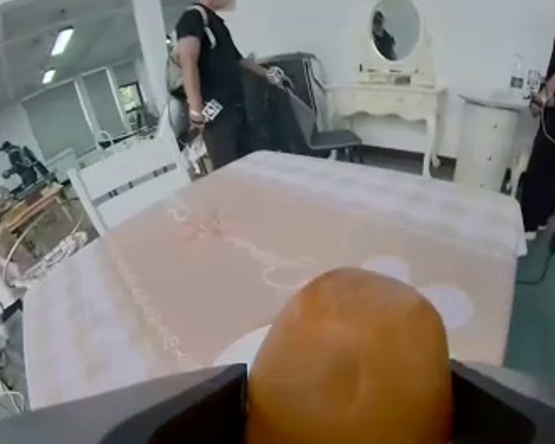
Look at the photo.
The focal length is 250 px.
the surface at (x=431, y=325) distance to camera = 6.0 cm.
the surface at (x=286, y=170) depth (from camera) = 61.0 cm.
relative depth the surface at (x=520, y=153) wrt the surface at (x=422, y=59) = -46.2 cm.
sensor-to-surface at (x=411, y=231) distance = 32.6 cm.
